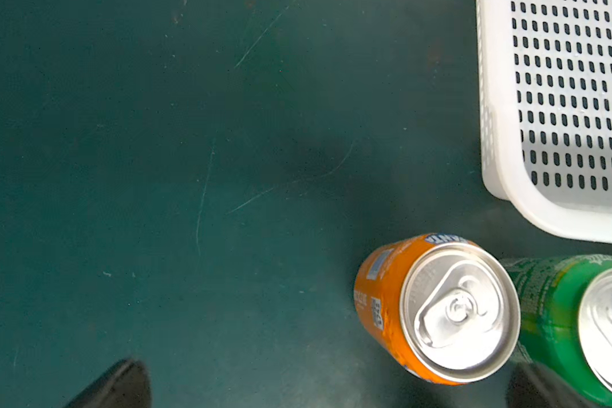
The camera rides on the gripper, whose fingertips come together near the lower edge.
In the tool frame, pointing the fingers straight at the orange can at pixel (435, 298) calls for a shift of 4.7 cm to the right and 3.6 cm down.
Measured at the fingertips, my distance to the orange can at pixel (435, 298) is 8.7 cm.
